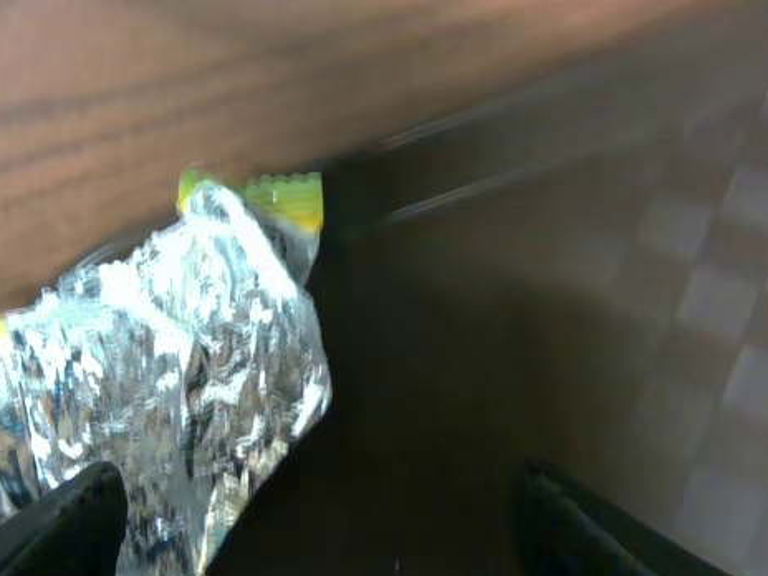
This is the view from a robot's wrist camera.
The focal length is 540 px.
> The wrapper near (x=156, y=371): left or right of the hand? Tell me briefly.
Left for the wrapper.
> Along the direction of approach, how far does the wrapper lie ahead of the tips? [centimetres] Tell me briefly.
1.3 cm forward.
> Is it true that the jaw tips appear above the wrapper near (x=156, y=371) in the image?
No.
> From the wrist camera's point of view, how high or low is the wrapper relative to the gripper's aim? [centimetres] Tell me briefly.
1.6 cm up relative to the gripper axis.
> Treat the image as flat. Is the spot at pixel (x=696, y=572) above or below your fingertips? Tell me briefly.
In the image, the spot at pixel (x=696, y=572) is below the fingertips.
